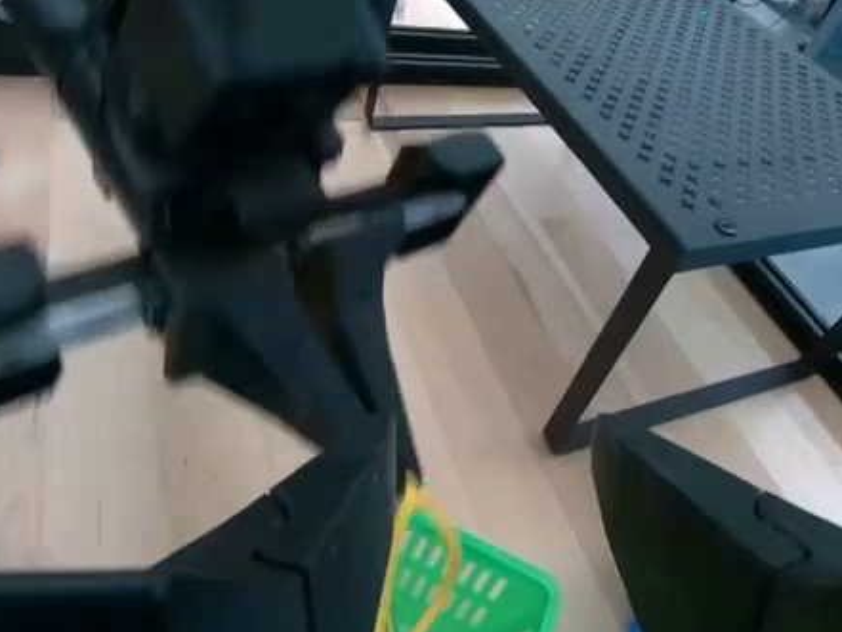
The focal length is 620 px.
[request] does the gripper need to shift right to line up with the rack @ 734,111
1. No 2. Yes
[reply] 2
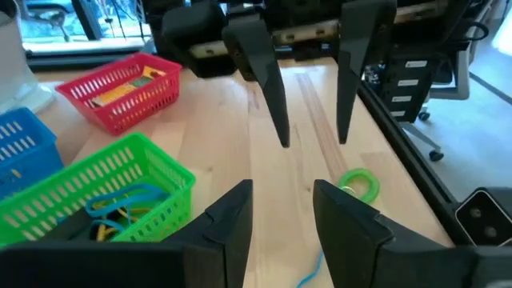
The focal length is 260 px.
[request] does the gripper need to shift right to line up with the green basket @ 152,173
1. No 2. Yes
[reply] 1
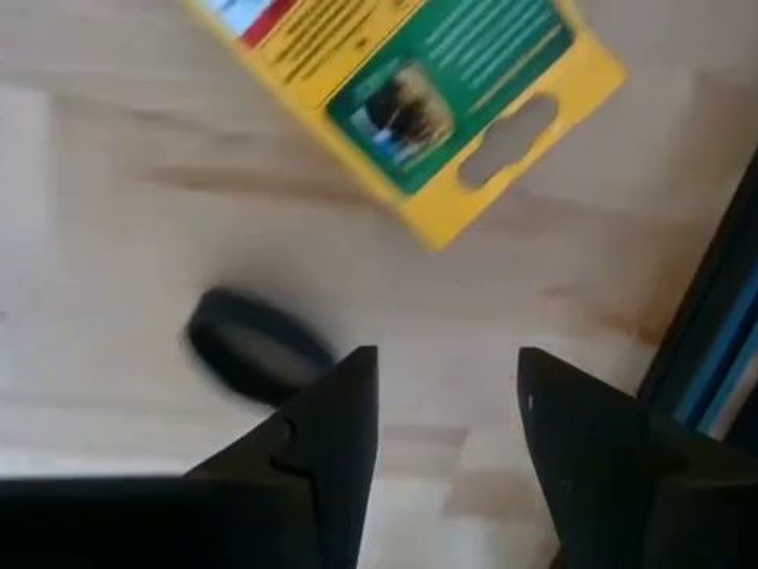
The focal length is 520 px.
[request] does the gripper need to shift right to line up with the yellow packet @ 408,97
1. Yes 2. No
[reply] 2
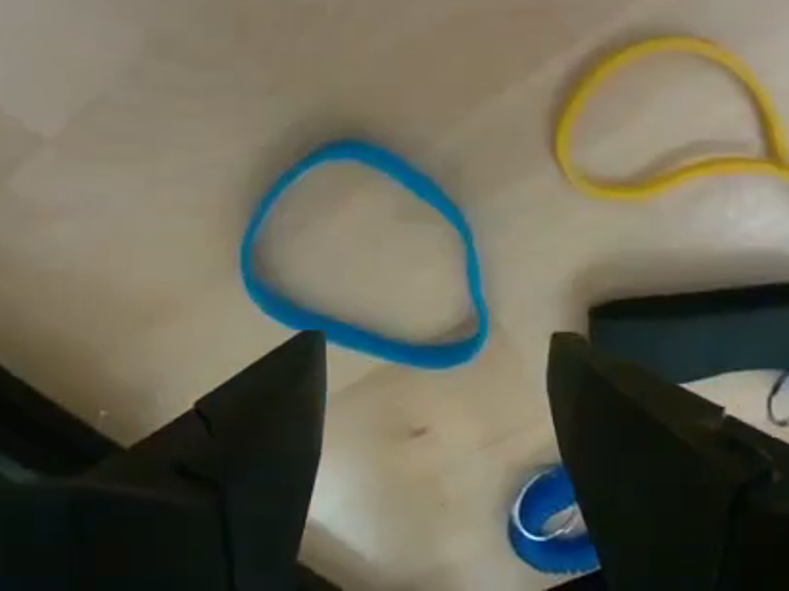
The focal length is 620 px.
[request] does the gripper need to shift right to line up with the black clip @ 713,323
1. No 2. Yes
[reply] 2
